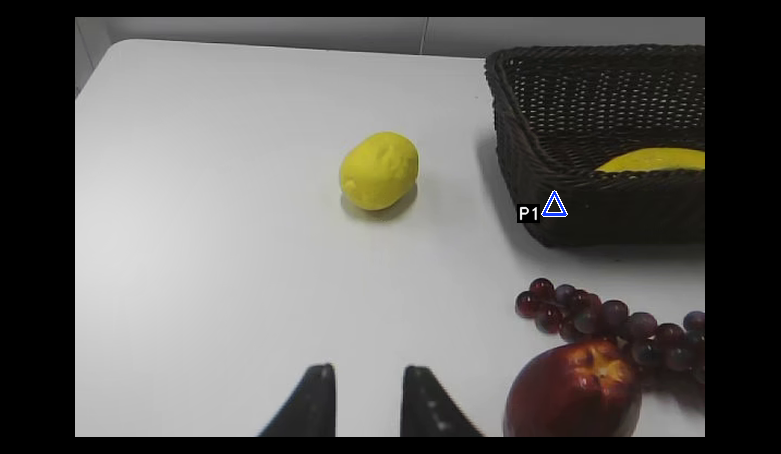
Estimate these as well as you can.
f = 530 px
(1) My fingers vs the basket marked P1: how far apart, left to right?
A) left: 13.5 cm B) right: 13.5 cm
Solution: B) right: 13.5 cm
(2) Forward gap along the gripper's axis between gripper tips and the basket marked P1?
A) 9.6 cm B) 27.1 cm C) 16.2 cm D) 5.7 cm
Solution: B) 27.1 cm
